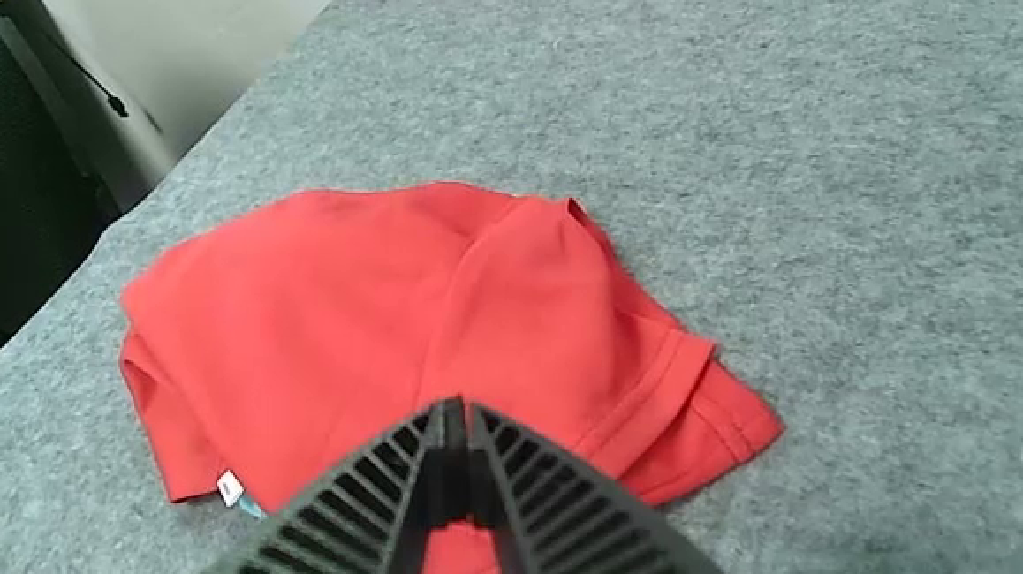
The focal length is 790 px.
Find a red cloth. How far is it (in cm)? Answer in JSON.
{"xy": [310, 322], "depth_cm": 28.3}
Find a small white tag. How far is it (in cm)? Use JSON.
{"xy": [230, 490], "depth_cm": 28.5}
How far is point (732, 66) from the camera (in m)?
0.381
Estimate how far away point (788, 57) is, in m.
0.372
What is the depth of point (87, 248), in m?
0.575
